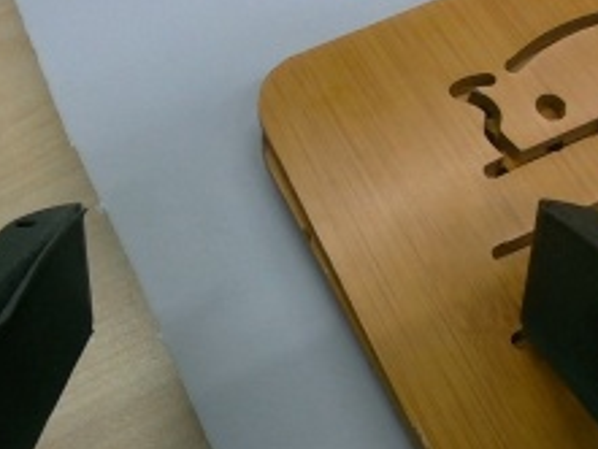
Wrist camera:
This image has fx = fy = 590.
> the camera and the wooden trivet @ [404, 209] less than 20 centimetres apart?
yes
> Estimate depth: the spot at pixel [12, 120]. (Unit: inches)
around 6.4 inches
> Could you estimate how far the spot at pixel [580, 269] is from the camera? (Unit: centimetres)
around 8.0 centimetres
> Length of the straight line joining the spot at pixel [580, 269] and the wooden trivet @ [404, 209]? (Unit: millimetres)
around 44 millimetres
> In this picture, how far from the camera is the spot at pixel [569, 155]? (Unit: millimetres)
around 124 millimetres
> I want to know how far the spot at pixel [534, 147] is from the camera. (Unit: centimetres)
around 12.5 centimetres
